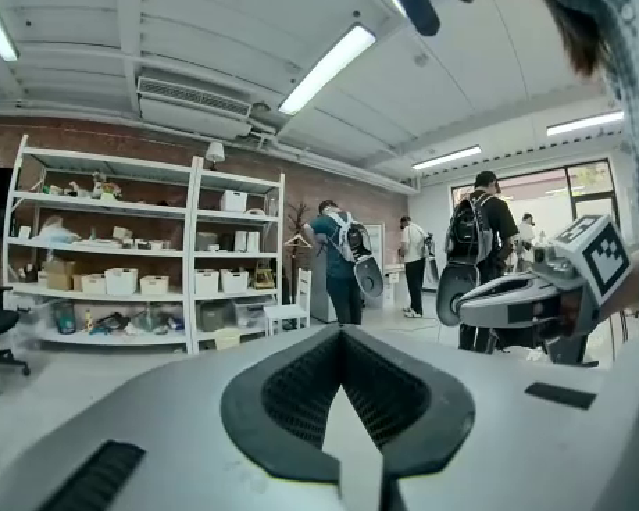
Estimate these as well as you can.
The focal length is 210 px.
1. Point x=197, y=285 — depth?
A. 0.80 meters B. 1.96 meters C. 1.25 meters
B
2. So is point x=296, y=272 further from the camera than 1.8 meters, would you say?
A. Yes B. No
A
3. What is the distance between the camera and point x=532, y=197?
A. 0.56 meters B. 1.63 meters C. 2.78 meters D. 0.96 meters
C
4. Depth reading at point x=286, y=121?
A. 1.45 meters B. 2.44 meters
B
5. What's the length of the vector from point x=197, y=285 to point x=296, y=272?
A. 2.14 meters B. 1.36 meters
B
